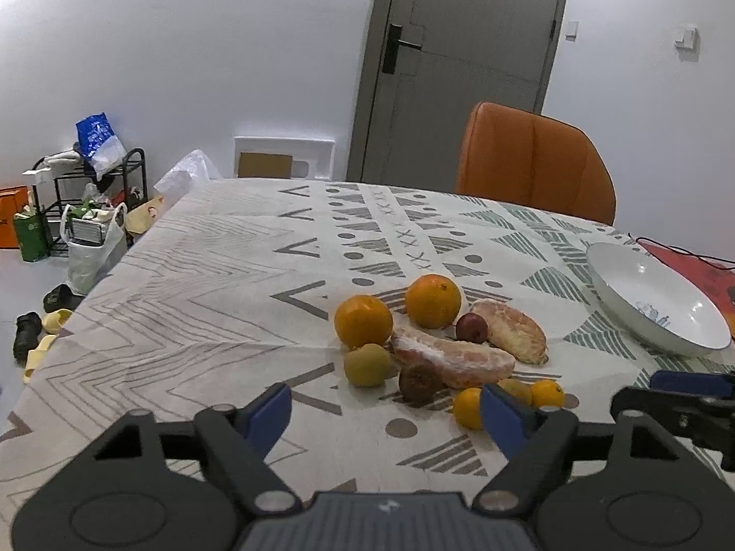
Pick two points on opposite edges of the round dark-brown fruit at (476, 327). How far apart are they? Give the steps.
Actual size ≈ 2.4 cm
Edge pixels: (455, 324), (488, 330)
Size in pixels = √((488 - 455)² + (330 - 324)²) = 34 px
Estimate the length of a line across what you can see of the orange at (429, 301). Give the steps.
Actual size ≈ 4.2 cm
Edge pixels: (404, 301), (461, 301)
Size in pixels = 461 - 404 = 57 px
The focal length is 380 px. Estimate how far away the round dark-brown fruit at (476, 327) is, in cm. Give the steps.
Distance = focal length · actual size / size in pixels = 380 · 2.4 / 34 = 26.8 cm
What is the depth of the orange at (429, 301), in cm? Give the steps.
Distance = focal length · actual size / size in pixels = 380 · 4.2 / 57 = 28.0 cm
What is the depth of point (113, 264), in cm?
129.2
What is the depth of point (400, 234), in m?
0.398
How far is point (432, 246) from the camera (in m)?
0.387
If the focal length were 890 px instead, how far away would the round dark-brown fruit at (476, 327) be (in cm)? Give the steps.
Distance = focal length · actual size / size in pixels = 890 · 2.4 / 34 = 62.8 cm
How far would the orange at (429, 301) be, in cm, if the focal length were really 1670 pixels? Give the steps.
Distance = focal length · actual size / size in pixels = 1670 · 4.2 / 57 = 123.1 cm
